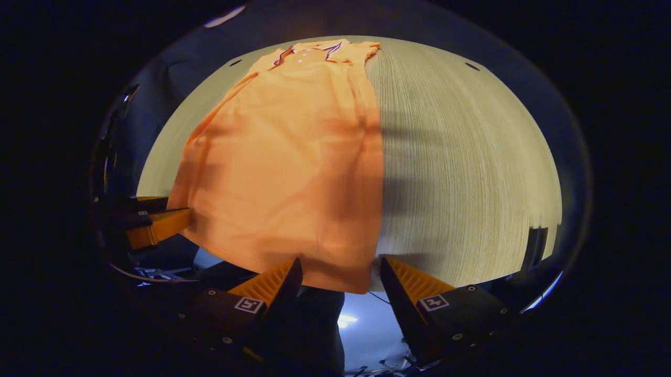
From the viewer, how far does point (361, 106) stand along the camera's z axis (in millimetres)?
174

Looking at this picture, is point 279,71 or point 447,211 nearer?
point 447,211

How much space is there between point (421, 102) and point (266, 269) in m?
0.294

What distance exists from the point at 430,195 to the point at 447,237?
0.049 m

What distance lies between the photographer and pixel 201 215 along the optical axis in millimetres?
157

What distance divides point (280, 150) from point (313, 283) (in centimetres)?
15.7

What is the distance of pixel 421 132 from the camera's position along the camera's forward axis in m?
0.160

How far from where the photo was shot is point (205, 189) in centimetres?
16.5

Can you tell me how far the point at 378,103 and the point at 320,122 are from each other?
8.1 cm

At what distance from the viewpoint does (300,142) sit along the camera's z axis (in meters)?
0.167

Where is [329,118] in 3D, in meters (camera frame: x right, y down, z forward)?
(-0.007, -0.095, 0.172)

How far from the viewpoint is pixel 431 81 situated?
0.192 m

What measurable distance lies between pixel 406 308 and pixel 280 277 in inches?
3.59

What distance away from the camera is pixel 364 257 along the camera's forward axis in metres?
0.132

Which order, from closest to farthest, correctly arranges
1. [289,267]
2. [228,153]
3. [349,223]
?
[289,267] → [349,223] → [228,153]

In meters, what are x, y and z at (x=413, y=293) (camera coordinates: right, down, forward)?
(0.047, 0.070, 0.078)

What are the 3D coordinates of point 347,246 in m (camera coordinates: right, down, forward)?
(0.009, 0.051, 0.134)

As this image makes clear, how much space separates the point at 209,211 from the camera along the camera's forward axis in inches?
6.20

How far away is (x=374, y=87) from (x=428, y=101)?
8.0 cm

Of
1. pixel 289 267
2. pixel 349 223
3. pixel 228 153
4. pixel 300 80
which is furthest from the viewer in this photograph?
pixel 300 80

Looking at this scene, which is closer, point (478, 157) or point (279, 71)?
point (478, 157)

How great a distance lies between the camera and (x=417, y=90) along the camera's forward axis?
0.185 metres
